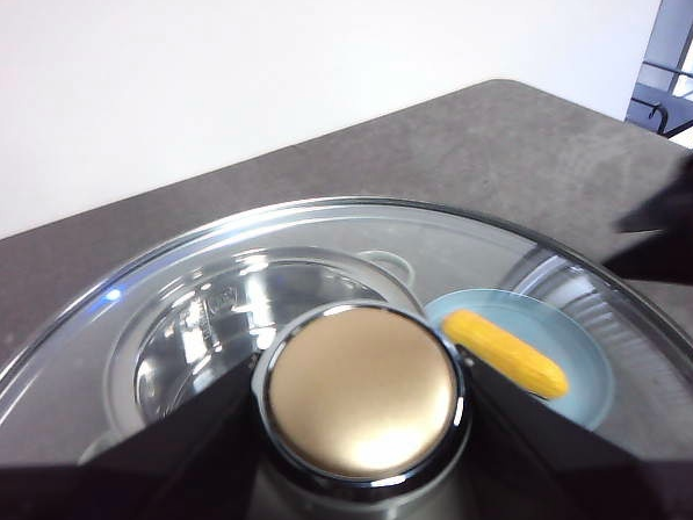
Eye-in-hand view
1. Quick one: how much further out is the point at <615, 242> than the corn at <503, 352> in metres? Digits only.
0.174
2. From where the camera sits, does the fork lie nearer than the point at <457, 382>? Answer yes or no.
No fork visible
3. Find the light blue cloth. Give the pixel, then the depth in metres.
Not in this picture
